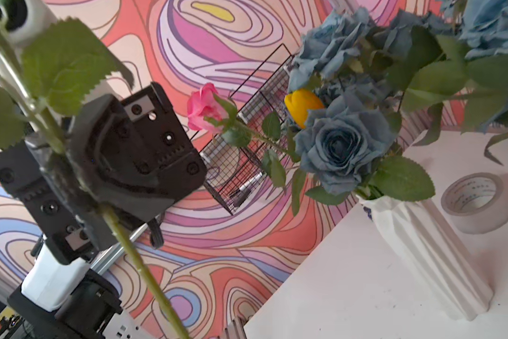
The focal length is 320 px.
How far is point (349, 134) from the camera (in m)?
0.30
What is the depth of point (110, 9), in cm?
68.5
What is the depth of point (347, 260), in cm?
73.9
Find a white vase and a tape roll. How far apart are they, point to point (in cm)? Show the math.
White vase: pixel (415, 229), depth ~ 41.5 cm
Tape roll: pixel (475, 192), depth ~ 59.5 cm
Offset across the image ~ 20.7 cm
Depth offset = 59.5 - 41.5 = 18.0 cm
Straight-line distance = sqrt(offset across the image**2 + depth offset**2) = sqrt(20.7**2 + 18.0**2) = 27.4 cm
